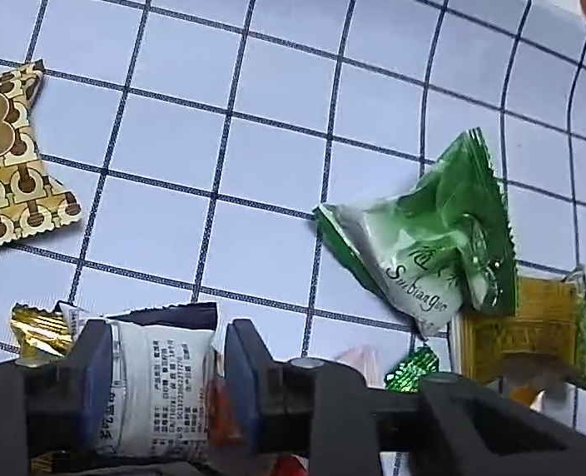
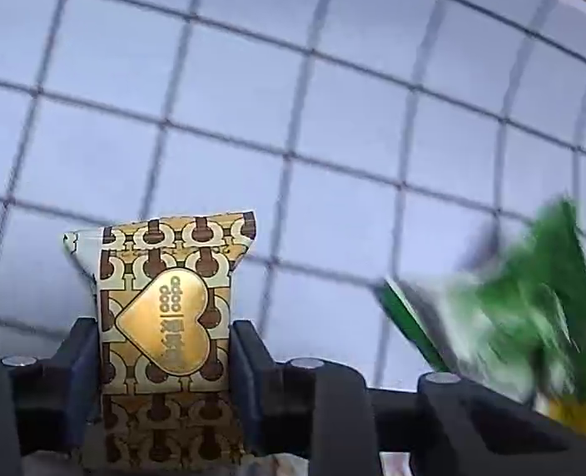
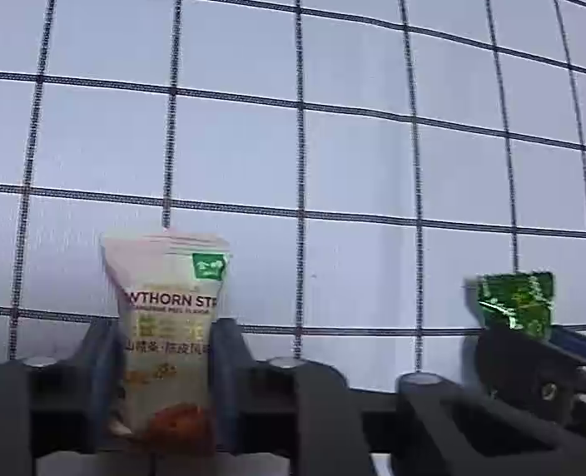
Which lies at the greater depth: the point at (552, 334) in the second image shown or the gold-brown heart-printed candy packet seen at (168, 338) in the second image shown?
the point at (552, 334) in the second image shown
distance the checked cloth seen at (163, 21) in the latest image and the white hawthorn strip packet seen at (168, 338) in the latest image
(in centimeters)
roughly 10.4 centimeters
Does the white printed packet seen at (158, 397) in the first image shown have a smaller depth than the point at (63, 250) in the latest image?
yes
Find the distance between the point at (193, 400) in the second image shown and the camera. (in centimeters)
roughly 14.1 centimeters
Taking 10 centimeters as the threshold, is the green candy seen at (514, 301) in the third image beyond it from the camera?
yes
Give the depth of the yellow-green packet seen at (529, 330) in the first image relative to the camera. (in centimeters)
roughly 21.2 centimeters
